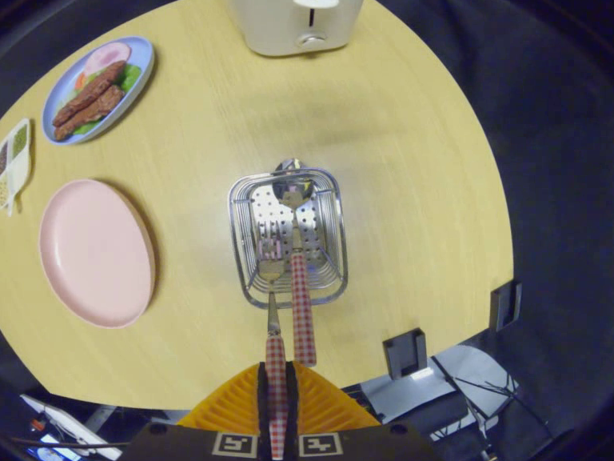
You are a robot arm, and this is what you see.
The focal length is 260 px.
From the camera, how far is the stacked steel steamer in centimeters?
Can't see any stacked steel steamer.
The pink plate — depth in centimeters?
24.6 cm.
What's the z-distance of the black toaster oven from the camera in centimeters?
Black toaster oven not visible.
